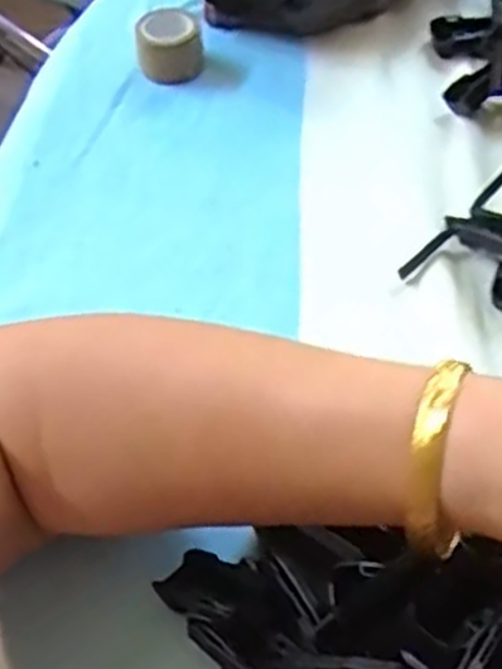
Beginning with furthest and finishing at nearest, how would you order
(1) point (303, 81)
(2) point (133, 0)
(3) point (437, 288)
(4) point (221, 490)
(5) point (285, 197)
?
(2) point (133, 0) → (1) point (303, 81) → (5) point (285, 197) → (3) point (437, 288) → (4) point (221, 490)

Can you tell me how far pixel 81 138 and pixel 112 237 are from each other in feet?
0.301

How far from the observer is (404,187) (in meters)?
0.462

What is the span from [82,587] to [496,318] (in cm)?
21.9

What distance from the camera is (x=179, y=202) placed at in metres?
0.456

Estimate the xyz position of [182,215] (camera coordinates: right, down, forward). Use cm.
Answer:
(-3.4, -5.9, 44.9)

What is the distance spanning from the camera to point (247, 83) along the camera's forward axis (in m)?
0.527

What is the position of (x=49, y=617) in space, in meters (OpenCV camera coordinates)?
(-0.072, 0.101, 0.308)

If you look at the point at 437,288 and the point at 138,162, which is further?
the point at 138,162

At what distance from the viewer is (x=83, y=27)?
22.56 inches

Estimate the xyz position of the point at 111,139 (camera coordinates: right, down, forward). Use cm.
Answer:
(-7.6, -10.6, 49.3)

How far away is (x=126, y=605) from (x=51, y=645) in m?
0.030

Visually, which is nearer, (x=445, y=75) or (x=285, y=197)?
(x=285, y=197)

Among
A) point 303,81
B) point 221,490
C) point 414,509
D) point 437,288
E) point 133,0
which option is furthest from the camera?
point 133,0

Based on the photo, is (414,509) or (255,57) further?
(255,57)

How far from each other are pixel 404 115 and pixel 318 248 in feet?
0.384

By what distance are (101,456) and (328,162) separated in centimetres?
25.9

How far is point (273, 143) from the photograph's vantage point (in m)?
0.488

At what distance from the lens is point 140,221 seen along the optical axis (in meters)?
0.443

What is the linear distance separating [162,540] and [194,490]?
0.050 m

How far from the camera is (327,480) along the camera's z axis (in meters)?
0.239

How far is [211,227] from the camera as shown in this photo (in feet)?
1.466

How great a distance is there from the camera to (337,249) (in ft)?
1.413
